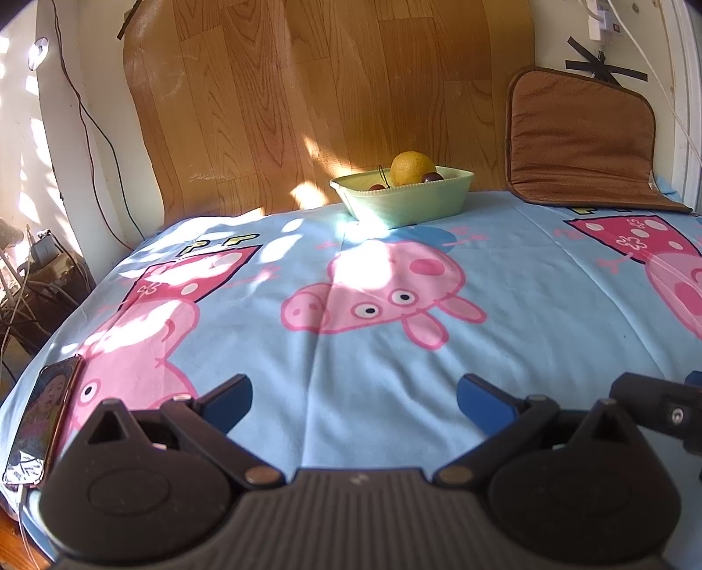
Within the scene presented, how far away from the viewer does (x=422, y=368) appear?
7.75 inches

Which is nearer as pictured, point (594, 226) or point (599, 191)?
point (594, 226)

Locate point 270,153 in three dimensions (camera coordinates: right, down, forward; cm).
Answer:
(-16.3, -27.4, 54.5)

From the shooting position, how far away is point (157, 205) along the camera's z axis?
0.601 m

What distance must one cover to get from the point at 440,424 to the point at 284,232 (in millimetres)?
359

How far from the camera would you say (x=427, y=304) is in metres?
0.250

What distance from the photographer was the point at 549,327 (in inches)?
8.04

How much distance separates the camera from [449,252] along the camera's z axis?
318 millimetres

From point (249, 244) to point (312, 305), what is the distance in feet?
0.734

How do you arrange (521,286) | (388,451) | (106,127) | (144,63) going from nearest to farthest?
(388,451), (521,286), (144,63), (106,127)

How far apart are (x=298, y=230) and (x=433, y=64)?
13.94 inches

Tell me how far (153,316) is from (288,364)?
0.198 m

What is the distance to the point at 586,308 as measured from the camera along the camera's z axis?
0.695ft

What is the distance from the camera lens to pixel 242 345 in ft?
0.790

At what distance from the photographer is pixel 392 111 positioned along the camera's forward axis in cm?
48.4

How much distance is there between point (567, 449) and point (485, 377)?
0.128 metres

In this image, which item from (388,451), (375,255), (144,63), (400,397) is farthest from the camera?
(144,63)

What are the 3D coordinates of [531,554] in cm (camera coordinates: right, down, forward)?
(2.7, 4.0, 3.4)

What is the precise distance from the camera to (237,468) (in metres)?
0.061

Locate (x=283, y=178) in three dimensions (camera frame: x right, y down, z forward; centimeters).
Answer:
(-14.1, -23.0, 57.1)

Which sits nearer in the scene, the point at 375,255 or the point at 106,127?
the point at 375,255

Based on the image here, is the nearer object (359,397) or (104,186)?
(359,397)

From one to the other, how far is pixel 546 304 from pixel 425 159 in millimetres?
268
